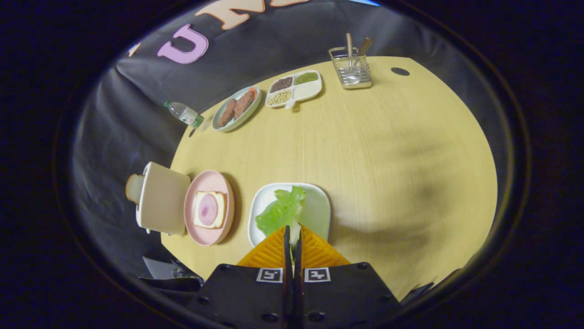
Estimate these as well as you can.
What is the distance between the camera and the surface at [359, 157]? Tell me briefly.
24.2 cm.

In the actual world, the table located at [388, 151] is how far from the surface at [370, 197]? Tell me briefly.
9.8 cm

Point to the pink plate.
[200, 183]

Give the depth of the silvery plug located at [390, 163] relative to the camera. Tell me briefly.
I don't see a silvery plug.

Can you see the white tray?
yep

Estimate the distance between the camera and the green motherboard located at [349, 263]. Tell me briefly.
No green motherboard in view, so I can't say.

